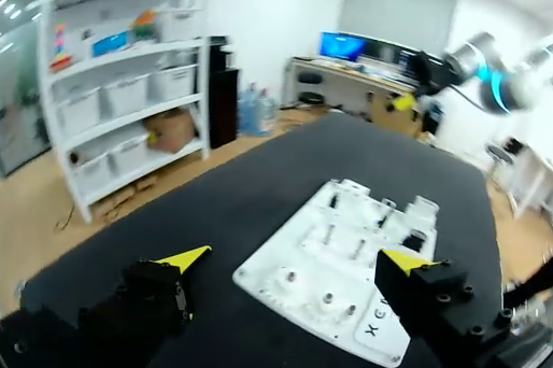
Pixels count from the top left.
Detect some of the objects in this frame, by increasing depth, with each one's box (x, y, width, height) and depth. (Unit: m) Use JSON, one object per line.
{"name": "white plastic board", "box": [233, 180, 205, 188], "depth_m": 0.294}
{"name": "white storage bin", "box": [105, 74, 45, 42], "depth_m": 1.020}
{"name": "white storage bin", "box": [164, 10, 37, 32], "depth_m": 1.111}
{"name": "white storage bin", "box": [111, 133, 39, 41], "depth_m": 1.201}
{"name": "white storage bin", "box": [154, 66, 42, 35], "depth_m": 1.276}
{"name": "cardboard box", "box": [144, 109, 51, 44], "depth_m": 1.419}
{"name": "white metal shelf", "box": [85, 139, 119, 67], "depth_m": 1.429}
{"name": "cardboard box", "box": [368, 94, 53, 43], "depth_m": 1.665}
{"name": "water bottle", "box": [238, 83, 18, 52], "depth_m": 2.042}
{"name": "water bottle", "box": [256, 88, 20, 48], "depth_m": 2.075}
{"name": "wooden desk", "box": [284, 58, 132, 44], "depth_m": 2.375}
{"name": "blue computer monitor", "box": [320, 32, 45, 29], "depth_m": 2.773}

